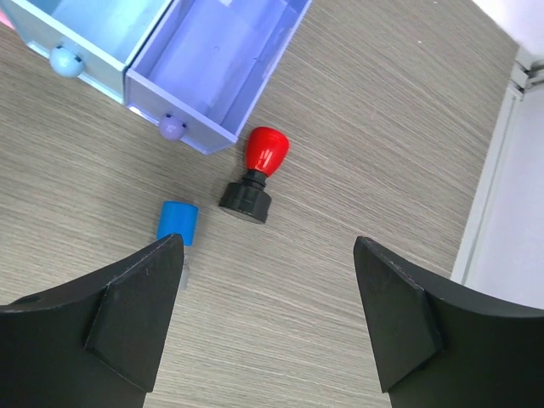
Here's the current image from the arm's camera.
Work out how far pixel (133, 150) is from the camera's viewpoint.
26.0 centimeters
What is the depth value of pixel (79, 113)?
24.5 centimeters
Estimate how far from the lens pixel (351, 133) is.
33.8 centimeters
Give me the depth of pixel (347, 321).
33.6 centimeters
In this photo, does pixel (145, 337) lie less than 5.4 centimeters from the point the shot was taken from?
no
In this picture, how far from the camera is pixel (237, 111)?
25.0 centimeters
